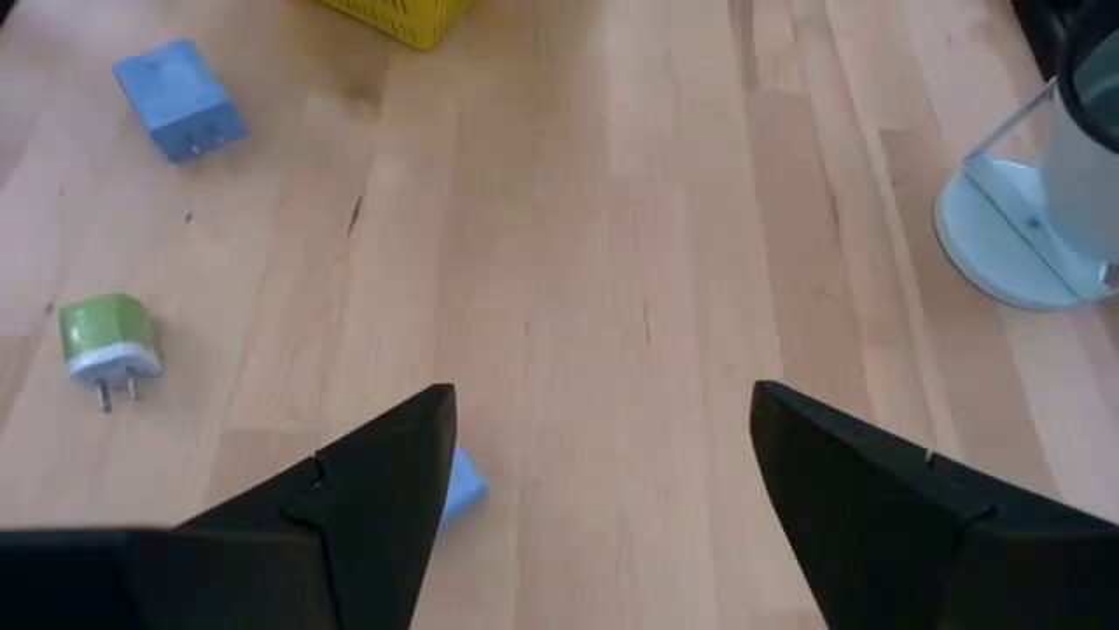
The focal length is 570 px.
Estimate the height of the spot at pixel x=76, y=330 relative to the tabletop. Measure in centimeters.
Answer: 2.8 centimeters
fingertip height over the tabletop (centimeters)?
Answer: 17.3 centimeters
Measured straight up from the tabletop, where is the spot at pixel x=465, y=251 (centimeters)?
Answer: 0.0 centimeters
